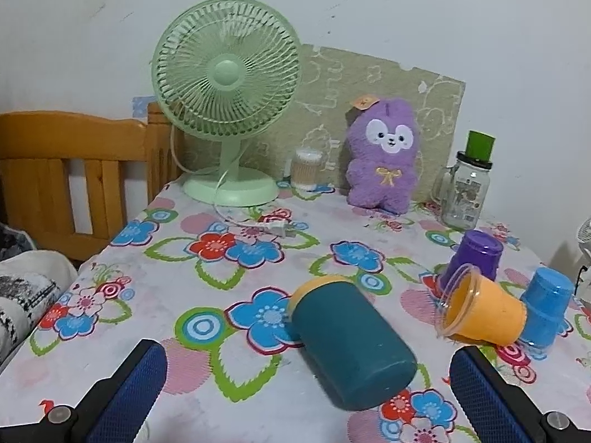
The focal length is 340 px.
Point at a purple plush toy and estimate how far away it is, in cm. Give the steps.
Position in the image: (383, 154)
Edge pixels: (350, 154), (417, 157)
Apparent span = √((417 − 350)² + (157 − 154)²) = 67 px
Physical span ≈ 12.7 cm
Depth = focal length × physical span / apparent span = 340 × 12.7 / 67 = 64.4 cm
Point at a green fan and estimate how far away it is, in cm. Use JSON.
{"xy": [226, 96], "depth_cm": 43.1}
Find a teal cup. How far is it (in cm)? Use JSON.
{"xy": [350, 343], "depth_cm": 23.4}
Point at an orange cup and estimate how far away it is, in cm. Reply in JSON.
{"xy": [486, 313], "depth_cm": 29.1}
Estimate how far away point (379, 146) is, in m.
0.592
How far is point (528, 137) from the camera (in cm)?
66.2
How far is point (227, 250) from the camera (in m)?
0.422
